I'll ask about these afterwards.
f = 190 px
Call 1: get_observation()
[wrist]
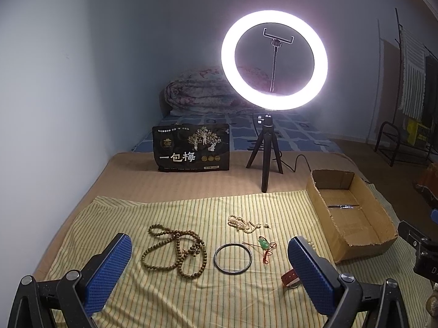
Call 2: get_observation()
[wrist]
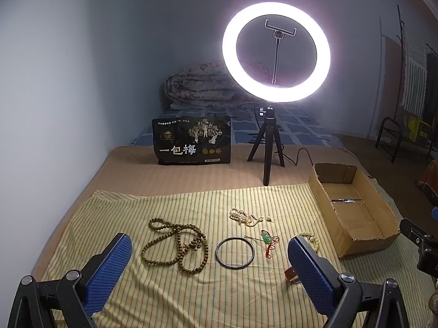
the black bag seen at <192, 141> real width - 5.8 in.
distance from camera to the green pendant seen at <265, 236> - 13.9 in.
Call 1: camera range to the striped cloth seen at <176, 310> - 9.8 in.
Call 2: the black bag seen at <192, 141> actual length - 9.2 in.
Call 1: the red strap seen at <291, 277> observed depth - 10.4 in.
